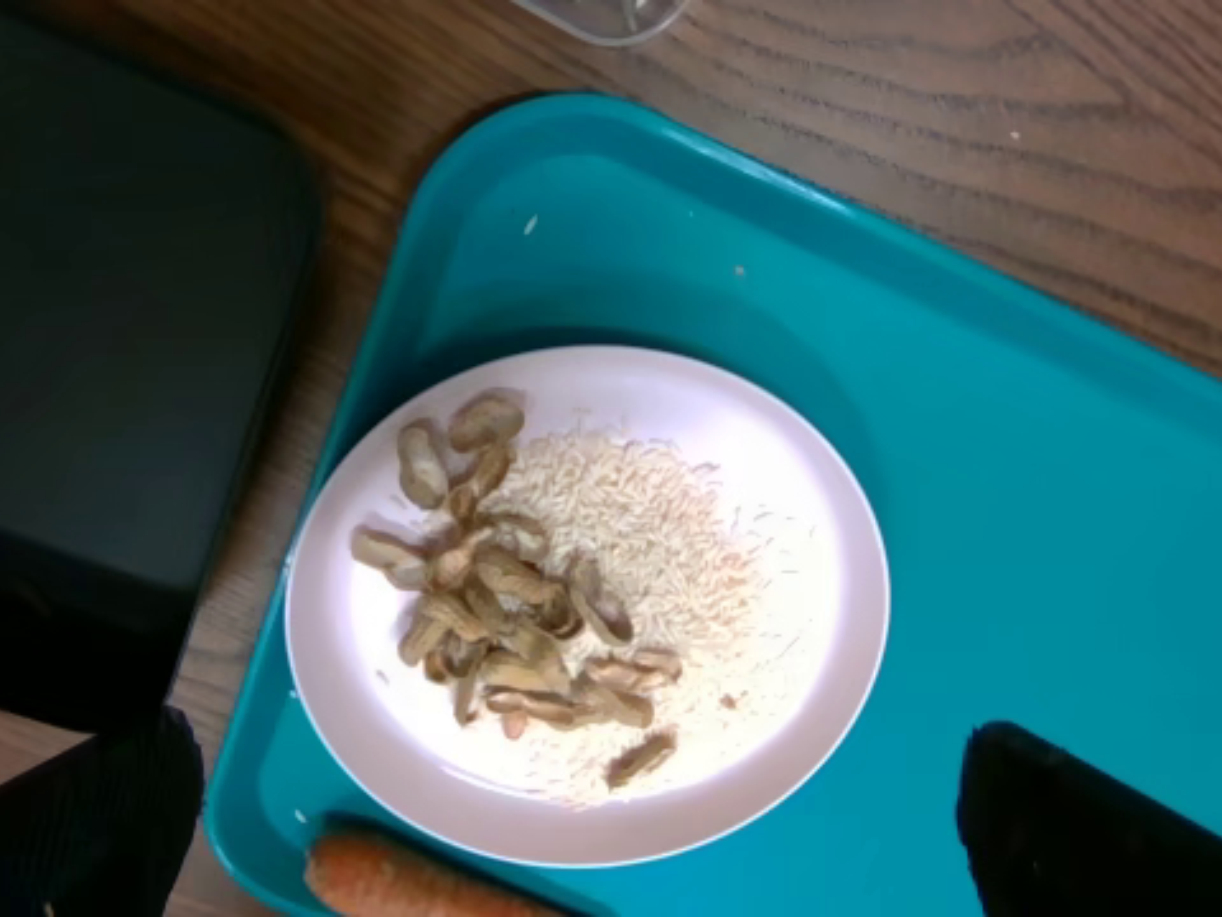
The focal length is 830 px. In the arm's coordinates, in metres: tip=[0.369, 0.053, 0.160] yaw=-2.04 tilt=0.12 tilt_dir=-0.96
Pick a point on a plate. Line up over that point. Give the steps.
Plate: pixel (640, 393)
Going straight down, the gripper lands at: (551, 389)
Gap right in the image ~ 0.026 m
Gap up in the image ~ -0.002 m
Image right, in the arm's axes = (cos(yaw), sin(yaw)) = (cos(-2.04), sin(-2.04)) = (-0.452, -0.892)
Image up, in the arm's axes = (-sin(yaw), cos(yaw)) = (0.892, -0.452)
Move = gap right * image right + gap up * image up = 0.026 * (-0.452, -0.892) + (-0.002) * (0.892, -0.452) = (-0.014, -0.022) m
New position = tip + move = (0.369, 0.053) + (-0.014, -0.022) = (0.355, 0.031) m
Length of the move = sqrt((-0.014)**2 + (-0.022)**2) = 0.026 m
Already lined up (within 0.02 m)? 0.026 >= 0.02, so no
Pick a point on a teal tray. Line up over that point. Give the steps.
Teal tray: pixel (1144, 531)
Going straight down, the gripper lands at: (551, 389)
Gap right in the image ~ 0.198 m
Gap up in the image ~ -0.050 m
Image right, in the arm's axes = (cos(yaw), sin(yaw)) = (cos(-2.04), sin(-2.04)) = (-0.452, -0.892)
Image up, in the arm's axes = (-sin(yaw), cos(yaw)) = (0.892, -0.452)
Move = gap right * image right + gap up * image up = 0.198 * (-0.452, -0.892) + (-0.050) * (0.892, -0.452) = (-0.134, -0.154) m
New position = tip + move = (0.369, 0.053) + (-0.134, -0.154) = (0.235, -0.101) m
Length of the move = sqrt((-0.134)**2 + (-0.154)**2) = 0.204 m
Already lined up (within 0.02 m)? 0.204 >= 0.02, so no
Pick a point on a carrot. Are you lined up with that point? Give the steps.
Carrot: pixel (372, 880)
Going straight down, the gripper lands at: (551, 389)
Gap right in the image ~ -0.065 m
Gap up in the image ~ -0.177 m
Image right, in the arm's axes = (cos(yaw), sin(yaw)) = (cos(-2.04), sin(-2.04)) = (-0.452, -0.892)
Image up, in the arm's axes = (-sin(yaw), cos(yaw)) = (0.892, -0.452)
Move = gap right * image right + gap up * image up = -0.065 * (-0.452, -0.892) + (-0.177) * (0.892, -0.452) = (-0.129, 0.138) m
New position = tip + move = (0.369, 0.053) + (-0.129, 0.138) = (0.240, 0.191) m
Length of the move = sqrt((-0.129)**2 + 0.138**2) = 0.189 m
Lined up (within 0.02 m)? 0.189 >= 0.02, so no
